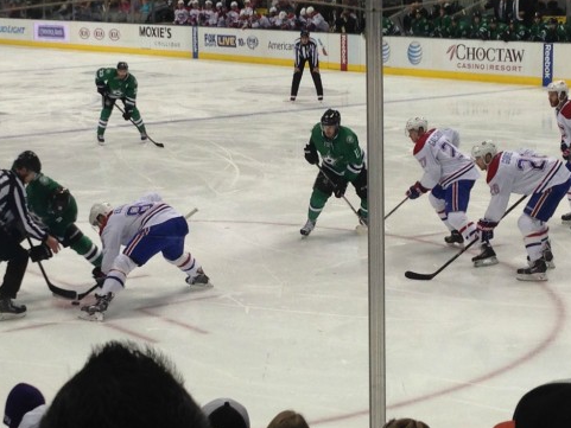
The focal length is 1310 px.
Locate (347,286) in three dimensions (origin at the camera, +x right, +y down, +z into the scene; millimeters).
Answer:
(393, 464, 8468)

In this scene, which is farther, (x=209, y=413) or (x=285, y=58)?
(x=285, y=58)

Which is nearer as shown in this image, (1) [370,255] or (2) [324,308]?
(1) [370,255]

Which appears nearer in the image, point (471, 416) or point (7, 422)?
point (7, 422)

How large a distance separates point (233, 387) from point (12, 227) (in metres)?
2.03

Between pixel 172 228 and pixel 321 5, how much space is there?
3.25m

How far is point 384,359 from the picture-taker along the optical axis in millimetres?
4662

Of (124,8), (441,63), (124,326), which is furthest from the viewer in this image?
(441,63)

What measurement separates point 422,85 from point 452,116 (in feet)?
8.01

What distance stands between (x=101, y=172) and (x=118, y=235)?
4601mm

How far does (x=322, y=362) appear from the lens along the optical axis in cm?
686

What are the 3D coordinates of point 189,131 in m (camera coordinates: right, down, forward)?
(-1.07, -0.93, 14.61)

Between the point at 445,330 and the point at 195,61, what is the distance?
14080mm

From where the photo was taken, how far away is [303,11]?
1578cm

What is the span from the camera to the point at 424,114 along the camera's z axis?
51.8 ft

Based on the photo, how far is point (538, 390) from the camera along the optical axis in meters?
1.71

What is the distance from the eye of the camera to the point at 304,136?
1429cm

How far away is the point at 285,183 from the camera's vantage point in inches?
464

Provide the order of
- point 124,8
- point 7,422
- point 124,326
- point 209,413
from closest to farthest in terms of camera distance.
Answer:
point 209,413 < point 7,422 < point 124,326 < point 124,8

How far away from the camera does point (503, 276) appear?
876 cm

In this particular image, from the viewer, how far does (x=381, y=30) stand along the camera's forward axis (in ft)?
14.8

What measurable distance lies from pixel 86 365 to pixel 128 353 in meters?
0.04

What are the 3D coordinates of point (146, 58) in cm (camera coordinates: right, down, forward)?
(-229, -256, 2153)
